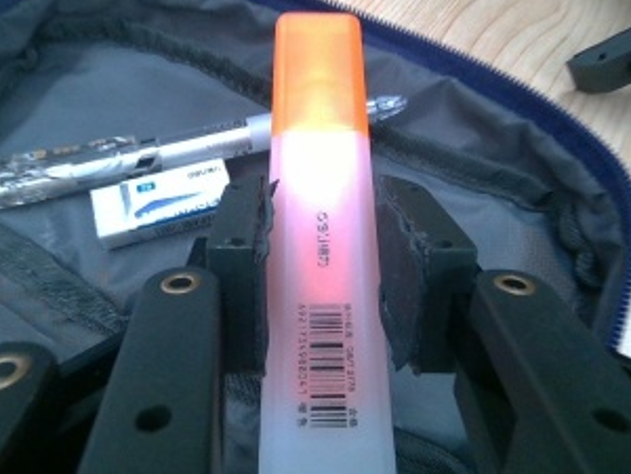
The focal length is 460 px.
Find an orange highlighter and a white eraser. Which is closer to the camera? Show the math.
Orange highlighter: at (324, 388), depth ~ 9.2 cm
White eraser: at (160, 205), depth ~ 14.3 cm
Comparison: 9.2 < 14.3
Closer to the camera: orange highlighter
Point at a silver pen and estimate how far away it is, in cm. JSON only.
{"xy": [43, 173], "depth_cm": 15.0}
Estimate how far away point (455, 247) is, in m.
0.078
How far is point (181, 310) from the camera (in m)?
0.069
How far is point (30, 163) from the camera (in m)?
0.152
